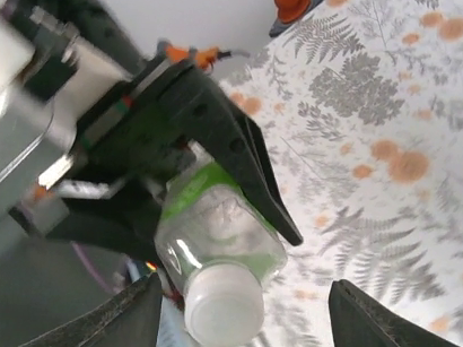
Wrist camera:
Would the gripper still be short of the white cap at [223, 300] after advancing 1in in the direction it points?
No.
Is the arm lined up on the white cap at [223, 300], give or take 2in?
Yes.
